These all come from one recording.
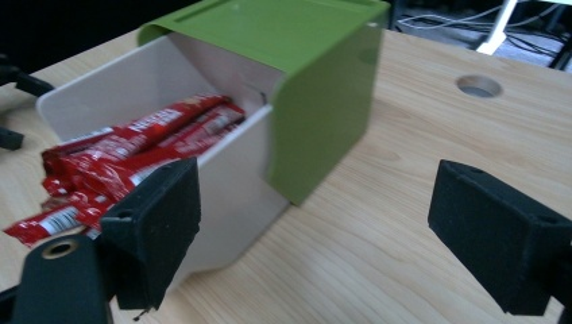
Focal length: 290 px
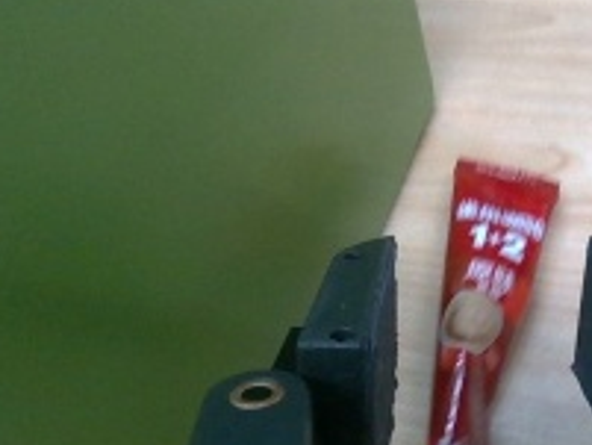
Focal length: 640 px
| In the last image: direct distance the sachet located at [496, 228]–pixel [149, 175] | 0.075 m |
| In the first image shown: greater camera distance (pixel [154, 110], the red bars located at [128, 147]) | pixel [154, 110] |
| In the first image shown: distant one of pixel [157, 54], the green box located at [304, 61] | pixel [157, 54] |
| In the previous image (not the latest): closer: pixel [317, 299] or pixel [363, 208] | pixel [317, 299] |
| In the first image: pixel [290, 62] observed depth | 0.169 m |
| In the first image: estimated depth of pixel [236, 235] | 0.204 m |
